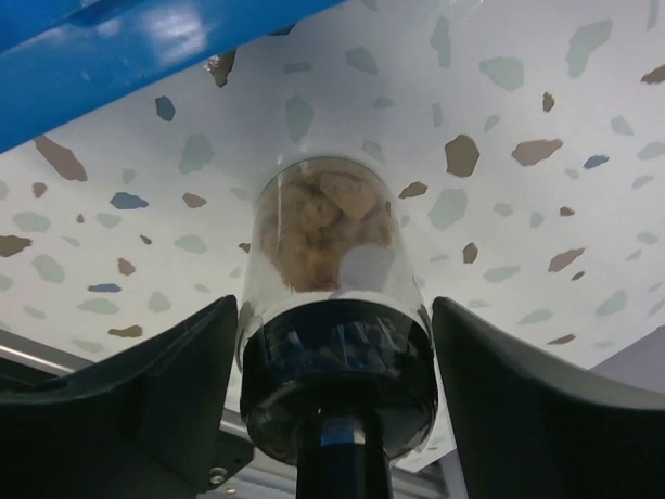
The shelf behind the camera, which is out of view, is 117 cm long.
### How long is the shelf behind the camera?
The shelf behind the camera is 117 cm long.

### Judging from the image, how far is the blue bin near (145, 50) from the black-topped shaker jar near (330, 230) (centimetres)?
9.8 centimeters

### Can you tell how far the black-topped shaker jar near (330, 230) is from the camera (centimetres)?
14.8 centimeters

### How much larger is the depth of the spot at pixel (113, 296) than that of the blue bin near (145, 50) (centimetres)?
17.3 centimeters

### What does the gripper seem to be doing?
Grasping a jar

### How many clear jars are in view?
One jar

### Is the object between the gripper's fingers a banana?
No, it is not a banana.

